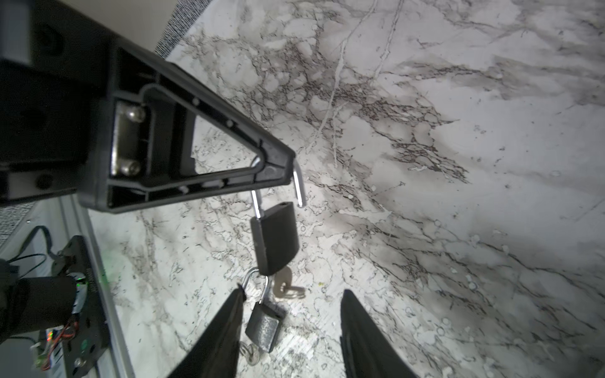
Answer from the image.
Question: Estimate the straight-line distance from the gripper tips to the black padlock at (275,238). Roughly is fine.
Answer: I estimate 3cm.

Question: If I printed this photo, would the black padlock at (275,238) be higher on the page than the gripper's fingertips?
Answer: Yes.

